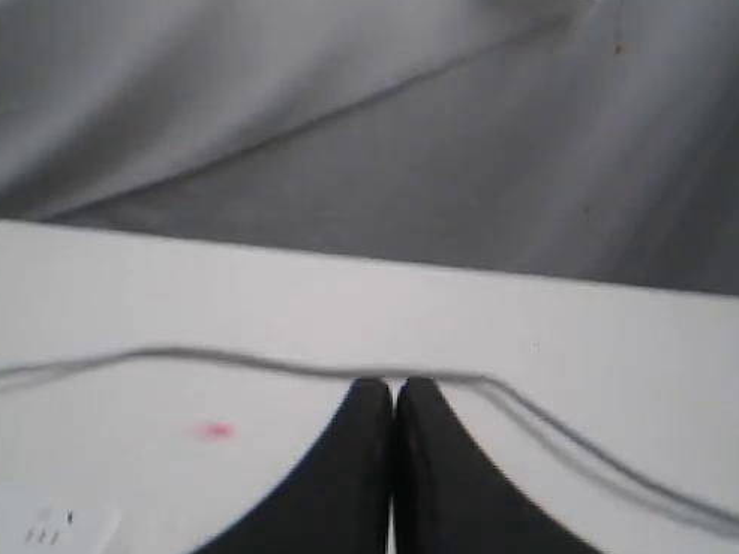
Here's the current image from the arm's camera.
Pixel column 230, row 3 is how far from the camera?
[a] 118.8 cm [b] 54.2 cm [c] 24.7 cm [d] 11.3 cm
a
Pixel column 561, row 261 is how far from the camera?
[a] 128.3 cm [b] 412.0 cm [c] 738.2 cm [d] 229.9 cm
a
Pixel column 240, row 45 is how far from the camera?
[a] 121.5 cm [b] 58.1 cm
a
